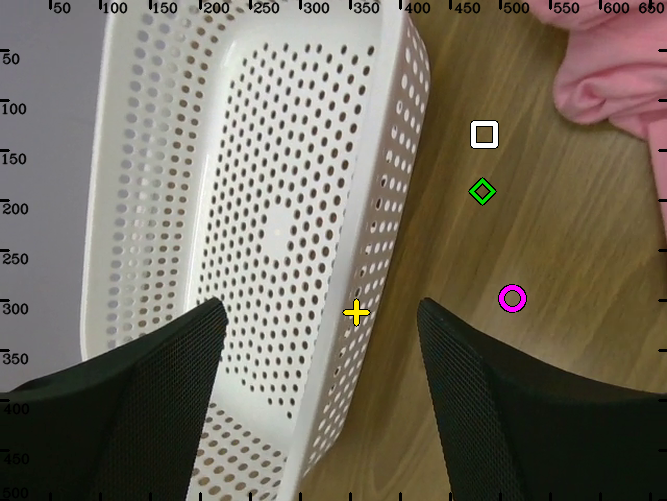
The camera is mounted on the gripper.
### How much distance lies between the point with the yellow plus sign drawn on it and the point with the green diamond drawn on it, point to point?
Approximately 9.6 cm

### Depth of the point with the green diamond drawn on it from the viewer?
Approximately 22.3 cm

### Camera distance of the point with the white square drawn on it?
Approximately 22.1 cm

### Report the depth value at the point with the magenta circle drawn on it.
Approximately 21.7 cm

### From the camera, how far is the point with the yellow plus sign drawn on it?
Approximately 21.1 cm

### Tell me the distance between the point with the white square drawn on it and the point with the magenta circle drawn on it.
Approximately 9.0 cm

